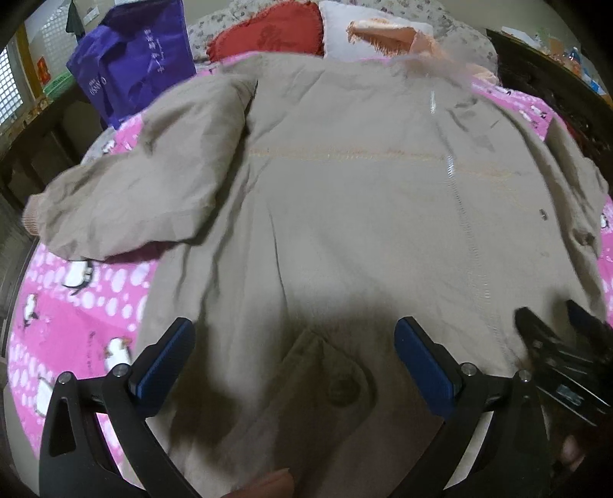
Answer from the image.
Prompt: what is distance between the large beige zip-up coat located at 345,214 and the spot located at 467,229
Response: Around 88 millimetres, point to point.

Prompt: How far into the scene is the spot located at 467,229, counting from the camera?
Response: Roughly 130 millimetres from the viewpoint.

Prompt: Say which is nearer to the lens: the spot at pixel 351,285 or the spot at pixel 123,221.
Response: The spot at pixel 351,285, by the look of it.

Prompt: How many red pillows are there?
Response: One

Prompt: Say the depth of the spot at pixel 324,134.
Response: Around 180 millimetres.

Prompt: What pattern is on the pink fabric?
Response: White dots and penguins

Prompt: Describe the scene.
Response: A grayish-beige garment is spread out on a bed with a pink patterned cover. Behind it are pillows and a dark blue bag, with cluttered surfaces on either side. Black gripper parts with blue pads are in the foreground.

